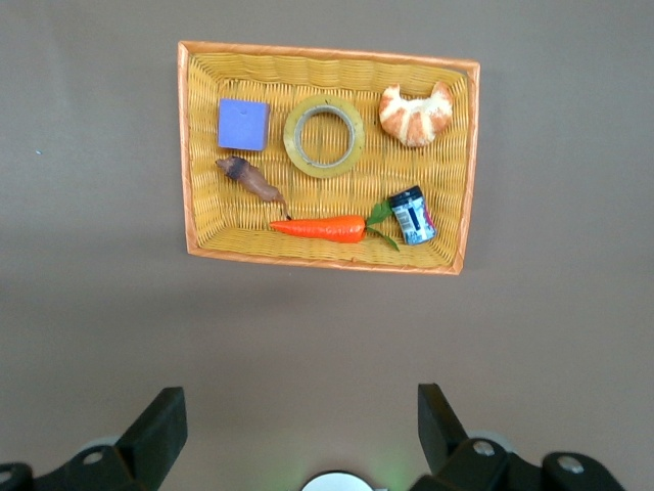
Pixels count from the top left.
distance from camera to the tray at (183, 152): 0.528 m
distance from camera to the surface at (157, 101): 0.584 m
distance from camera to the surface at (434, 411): 0.126 m
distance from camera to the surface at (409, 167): 0.590 m
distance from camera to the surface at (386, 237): 0.594 m
